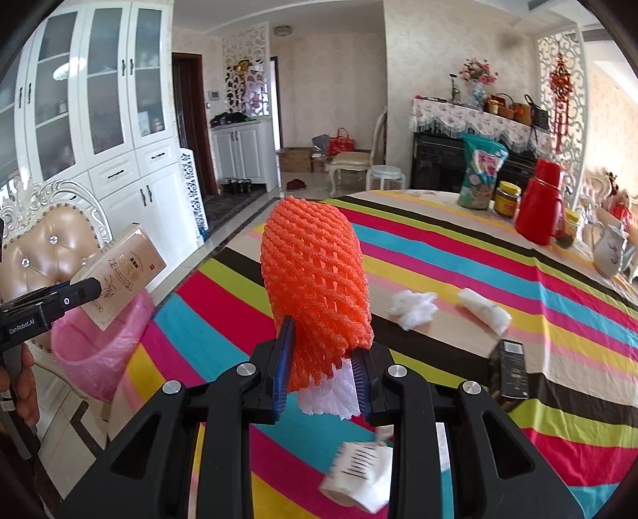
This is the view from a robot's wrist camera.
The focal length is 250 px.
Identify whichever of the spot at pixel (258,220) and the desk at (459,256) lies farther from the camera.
Of the spot at pixel (258,220) and the desk at (459,256), the more remote from the camera is the spot at pixel (258,220).
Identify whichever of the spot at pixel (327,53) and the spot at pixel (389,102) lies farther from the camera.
Of the spot at pixel (327,53) and the spot at pixel (389,102), the more remote from the camera is the spot at pixel (327,53).
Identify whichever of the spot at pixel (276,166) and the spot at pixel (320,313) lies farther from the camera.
Of the spot at pixel (276,166) and the spot at pixel (320,313), the more remote from the camera is the spot at pixel (276,166).
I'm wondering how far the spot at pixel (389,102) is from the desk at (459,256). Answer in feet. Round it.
Measured in 3D, the distance from the desk at (459,256) to the spot at pixel (389,102) is 8 feet.
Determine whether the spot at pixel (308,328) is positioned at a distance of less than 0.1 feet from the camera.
no
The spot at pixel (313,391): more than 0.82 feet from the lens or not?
no
